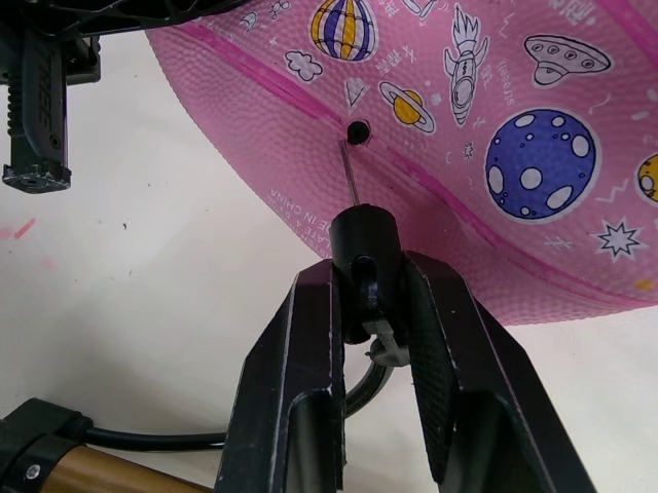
From the lens, the spot at x=427, y=103 is about 0.106 m away.
From where the picture was taken, the spot at x=273, y=140 is about 0.118 m away.
The camera is separated from the spot at x=121, y=227 by 0.190 m.
Comparing the spot at x=400, y=37 with the spot at x=203, y=318, the object at greater depth is the spot at x=203, y=318.
The spot at x=293, y=310 sits 0.074 m from the camera.
